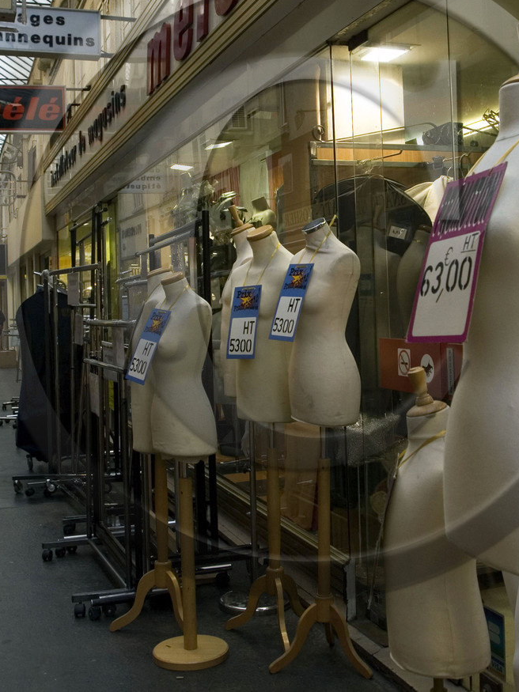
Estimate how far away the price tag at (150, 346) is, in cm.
340.0
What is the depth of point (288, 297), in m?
3.454
